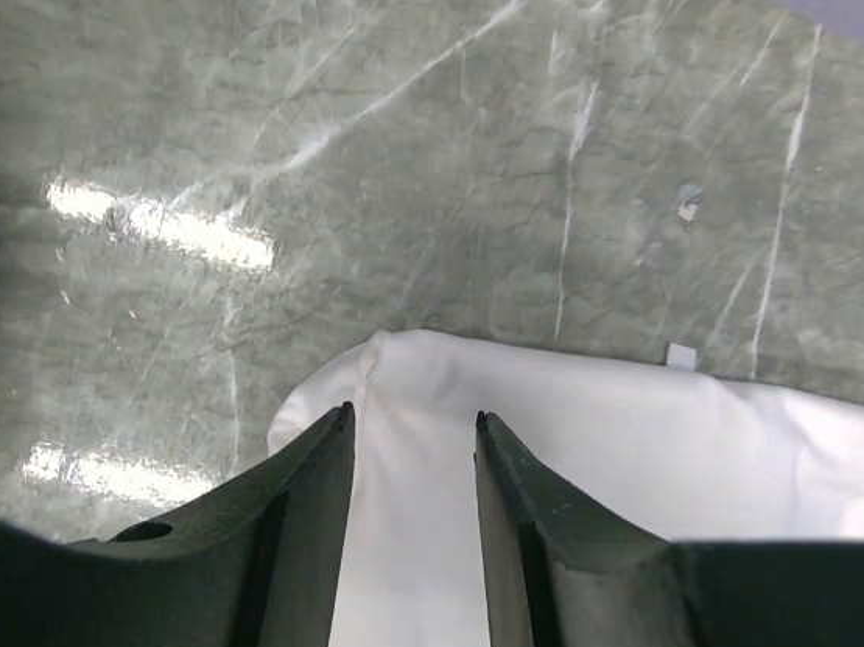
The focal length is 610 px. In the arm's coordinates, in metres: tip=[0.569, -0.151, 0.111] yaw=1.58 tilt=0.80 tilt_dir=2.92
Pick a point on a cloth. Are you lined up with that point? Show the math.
Cloth: at (691, 454)
Going straight down, the gripper lands at: (374, 376)
Offset right in the image ≈ 0.128 m
Offset up in the image ≈ -0.034 m
Image right, in the arm's axes = (cos(yaw), sin(yaw)) = (cos(1.58), sin(1.58)) = (-0.009, 1.000)
Image up, in the arm's axes = (-sin(yaw), cos(yaw)) = (-1.000, -0.009)
Move = offset right × image right + offset up × image up = 0.128 × (-0.009, 1.000) + (-0.034) × (-1.000, -0.009) = (0.033, 0.128) m
Goal = tip + move = (0.569, -0.151) + (0.033, 0.128) = (0.602, -0.023) m
Distance to move = √(0.033² + 0.128²) = 0.132 m
Lined up (within 0.02 m)? 0.132 ≥ 0.02, so no
